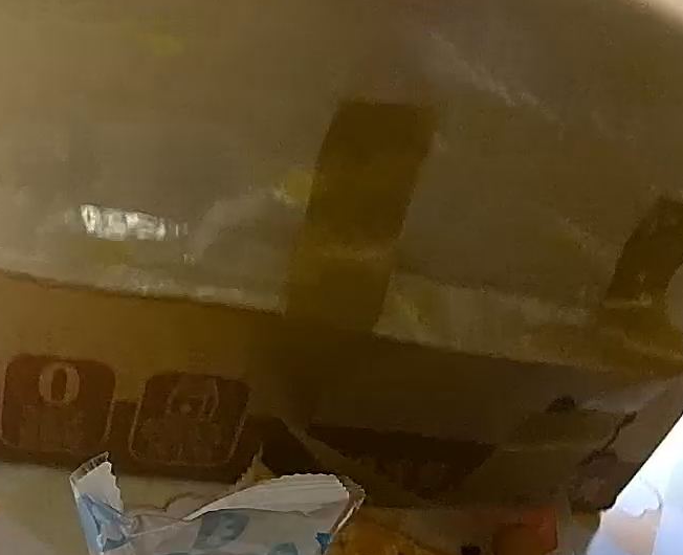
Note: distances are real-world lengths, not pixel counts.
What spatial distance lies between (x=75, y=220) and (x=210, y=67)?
0.056 m

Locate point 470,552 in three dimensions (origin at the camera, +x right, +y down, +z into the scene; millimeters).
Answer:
(54, 107, 291)

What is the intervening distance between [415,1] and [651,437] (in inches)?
8.94

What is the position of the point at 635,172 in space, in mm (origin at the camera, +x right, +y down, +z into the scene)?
(94, -36, 234)

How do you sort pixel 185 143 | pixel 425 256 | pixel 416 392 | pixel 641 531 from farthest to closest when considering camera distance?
pixel 641 531, pixel 416 392, pixel 425 256, pixel 185 143

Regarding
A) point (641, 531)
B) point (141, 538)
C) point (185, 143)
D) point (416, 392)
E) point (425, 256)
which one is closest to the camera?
point (141, 538)

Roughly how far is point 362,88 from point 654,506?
283 millimetres

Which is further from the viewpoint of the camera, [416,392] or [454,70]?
[416,392]

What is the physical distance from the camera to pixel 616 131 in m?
0.223

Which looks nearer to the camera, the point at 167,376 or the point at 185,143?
the point at 185,143

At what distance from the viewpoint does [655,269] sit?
0.854ft

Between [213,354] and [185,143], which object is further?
[213,354]

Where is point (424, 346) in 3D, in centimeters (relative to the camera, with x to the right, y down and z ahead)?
(2.7, 2.2, 24.8)

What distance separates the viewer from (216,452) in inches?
10.44

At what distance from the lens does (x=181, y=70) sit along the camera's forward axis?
18.4 centimetres

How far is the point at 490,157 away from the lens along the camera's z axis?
8.60 inches

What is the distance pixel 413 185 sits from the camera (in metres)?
0.217

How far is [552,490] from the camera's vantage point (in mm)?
324

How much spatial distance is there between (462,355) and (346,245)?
6.3 centimetres

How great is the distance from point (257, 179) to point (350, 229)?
0.101ft

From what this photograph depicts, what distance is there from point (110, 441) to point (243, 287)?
0.264 feet

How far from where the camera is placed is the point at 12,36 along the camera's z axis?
0.168m

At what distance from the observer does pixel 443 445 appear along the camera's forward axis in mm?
285
